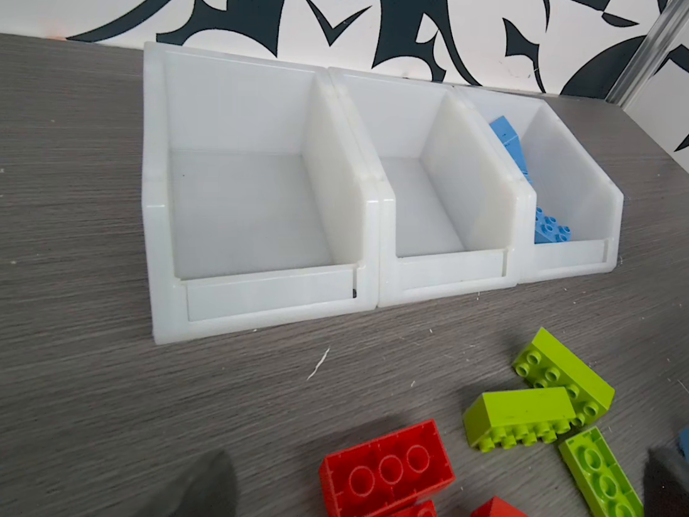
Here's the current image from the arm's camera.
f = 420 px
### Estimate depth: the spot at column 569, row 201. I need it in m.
0.384

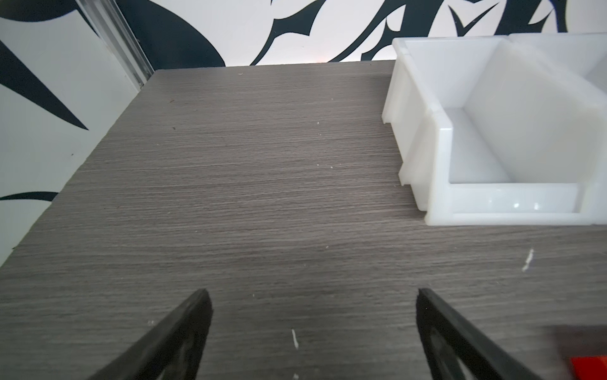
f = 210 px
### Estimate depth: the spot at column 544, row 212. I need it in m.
0.152

